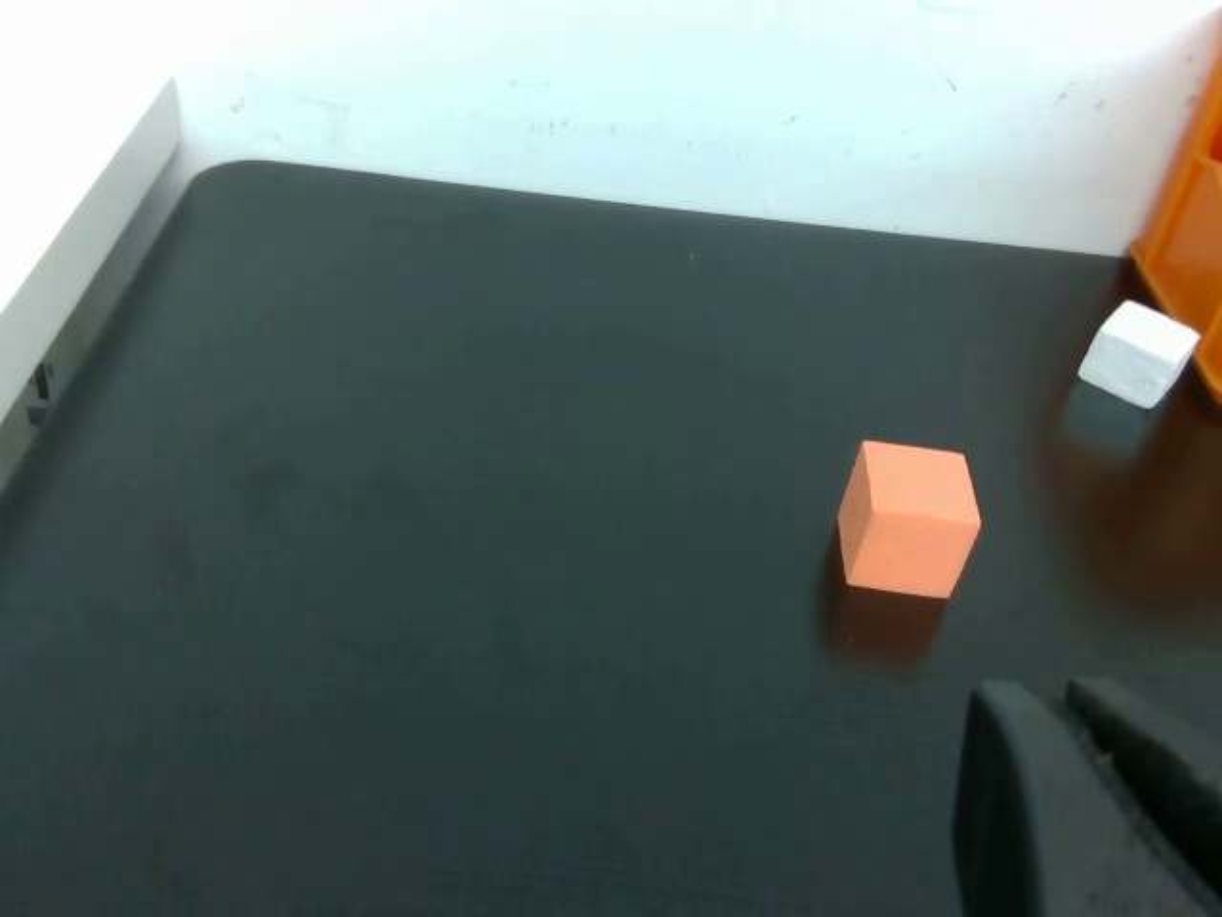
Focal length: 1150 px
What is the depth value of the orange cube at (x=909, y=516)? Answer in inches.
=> 15.0 inches
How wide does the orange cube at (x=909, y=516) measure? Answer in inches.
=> 2.0 inches
